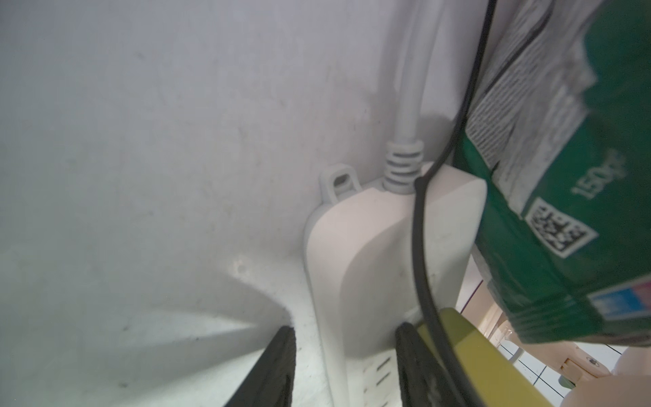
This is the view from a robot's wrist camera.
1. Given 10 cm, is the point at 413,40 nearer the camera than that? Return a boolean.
True
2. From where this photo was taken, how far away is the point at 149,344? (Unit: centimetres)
6.2 cm, roughly.
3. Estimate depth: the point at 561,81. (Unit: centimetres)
Estimated at 6.5 cm.
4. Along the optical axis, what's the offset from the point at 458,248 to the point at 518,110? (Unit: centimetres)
-2.1 cm.
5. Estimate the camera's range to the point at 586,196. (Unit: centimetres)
6.6 cm.
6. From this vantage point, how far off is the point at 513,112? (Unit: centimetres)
Looks like 8.3 cm.
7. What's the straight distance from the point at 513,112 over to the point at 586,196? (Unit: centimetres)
It's about 3.5 cm.
